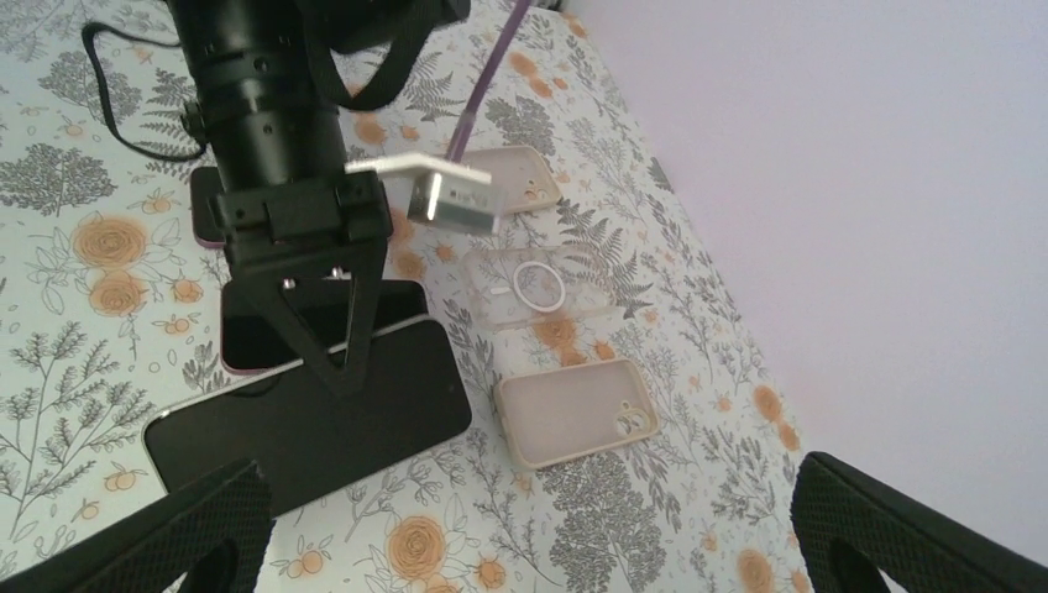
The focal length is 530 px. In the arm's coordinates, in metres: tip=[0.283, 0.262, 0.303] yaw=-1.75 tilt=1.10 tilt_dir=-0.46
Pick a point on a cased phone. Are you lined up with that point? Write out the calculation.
Cased phone: at (576, 410)
Going straight down, the gripper lands: below the image
Offset right in the image ≈ 0.186 m
Offset up in the image ≈ 0.149 m
Image right, in the arm's axes = (cos(yaw), sin(yaw)) = (cos(-1.75), sin(-1.75)) = (-0.178, -0.984)
Image up, in the arm's axes = (-sin(yaw), cos(yaw)) = (0.984, -0.178)
Move = offset right × image right + offset up × image up = 0.186 × (-0.178, -0.984) + 0.149 × (0.984, -0.178) = (0.114, -0.210) m
Target = tip + move = (0.283, 0.262) + (0.114, -0.210) = (0.397, 0.052) m
Distance to move = √(0.114² + (-0.210)²) = 0.239 m
Lined up (within 0.02 m)? 0.239 ≥ 0.02, so no
